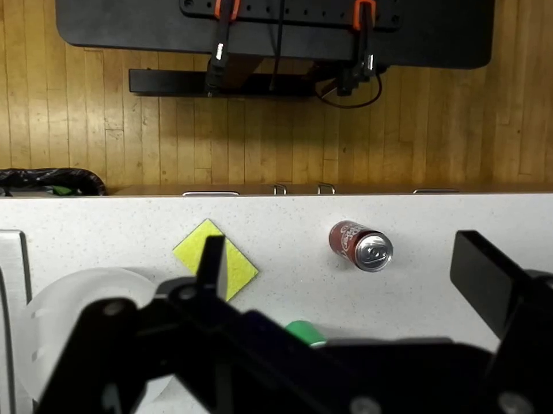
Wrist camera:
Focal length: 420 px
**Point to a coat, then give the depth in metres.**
I can't see the coat here.

**i need the depth for the plank floor at (32, 115)**
I'd estimate 1.32 m.

**Work out whether the spot at pixel (347, 106) or the yellow sponge is the more distant one.**
That would be the spot at pixel (347, 106).

